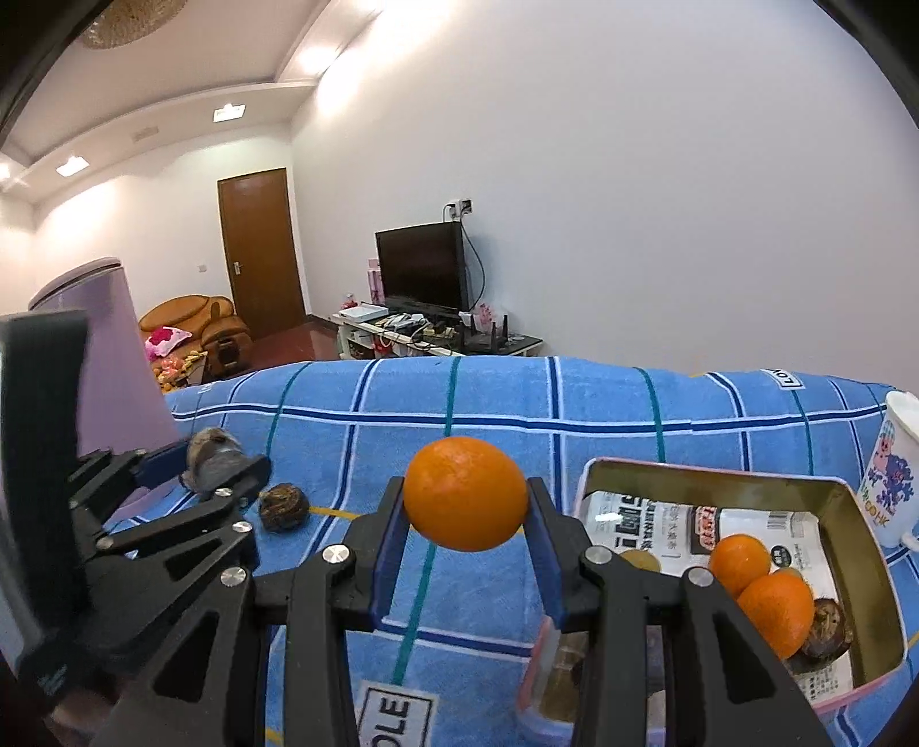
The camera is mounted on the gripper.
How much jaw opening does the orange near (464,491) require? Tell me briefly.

Roughly 3.7 cm.

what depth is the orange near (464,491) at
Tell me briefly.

The camera is 9.5 cm from the orange near (464,491).

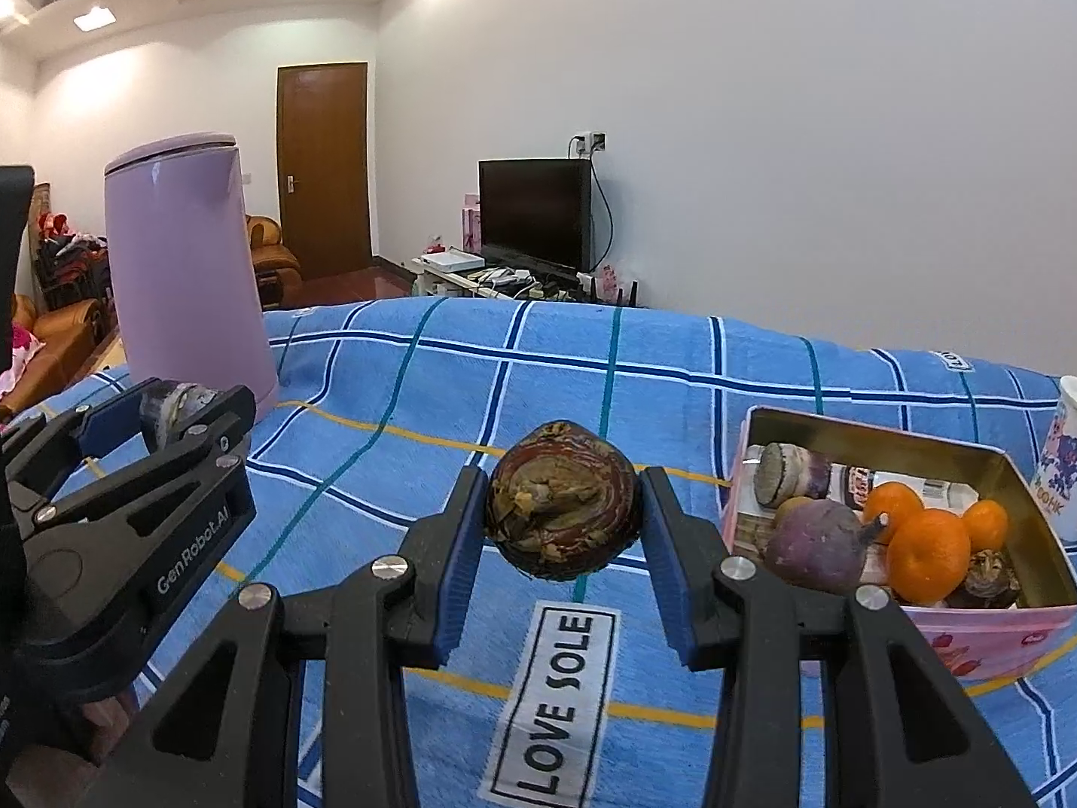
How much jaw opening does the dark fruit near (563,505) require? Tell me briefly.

Roughly 3.9 cm.

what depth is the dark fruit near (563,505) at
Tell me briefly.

The camera is 10.3 cm from the dark fruit near (563,505).

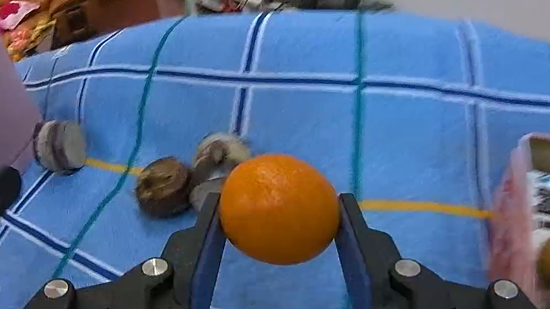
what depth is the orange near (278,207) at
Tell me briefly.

The camera is 9.5 cm from the orange near (278,207).

